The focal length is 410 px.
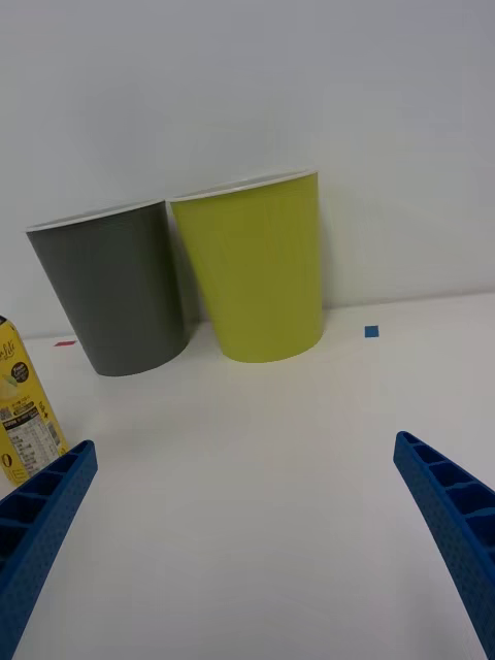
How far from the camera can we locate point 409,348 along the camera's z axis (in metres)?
0.523

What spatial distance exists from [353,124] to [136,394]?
0.483 meters

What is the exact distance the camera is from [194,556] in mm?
300

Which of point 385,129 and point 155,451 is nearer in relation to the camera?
point 155,451

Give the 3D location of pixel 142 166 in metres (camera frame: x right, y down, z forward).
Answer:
(-0.166, -0.265, 0.649)

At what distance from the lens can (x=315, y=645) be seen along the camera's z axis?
23.2cm

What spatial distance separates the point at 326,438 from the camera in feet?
1.289

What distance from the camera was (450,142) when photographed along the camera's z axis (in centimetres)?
55.7

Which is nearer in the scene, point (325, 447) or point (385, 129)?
point (325, 447)

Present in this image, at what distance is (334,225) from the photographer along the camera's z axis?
63.8 cm

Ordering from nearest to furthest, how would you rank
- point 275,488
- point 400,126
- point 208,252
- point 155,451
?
point 275,488, point 155,451, point 208,252, point 400,126

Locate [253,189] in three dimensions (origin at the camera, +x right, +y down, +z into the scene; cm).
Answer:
(0.8, -16.0, 45.7)

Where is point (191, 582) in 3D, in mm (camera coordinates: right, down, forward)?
(-39, 177, 282)

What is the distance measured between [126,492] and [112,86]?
572 millimetres

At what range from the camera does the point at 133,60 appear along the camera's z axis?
580 mm

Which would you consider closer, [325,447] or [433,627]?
[433,627]

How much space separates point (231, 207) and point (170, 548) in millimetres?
349

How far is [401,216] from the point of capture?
0.613 m

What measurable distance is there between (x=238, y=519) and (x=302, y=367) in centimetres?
24.4

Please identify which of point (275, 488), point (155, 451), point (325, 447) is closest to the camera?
point (275, 488)

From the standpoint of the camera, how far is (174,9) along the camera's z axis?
1.783 feet

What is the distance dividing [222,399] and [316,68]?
0.461 metres

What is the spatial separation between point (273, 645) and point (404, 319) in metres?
0.475
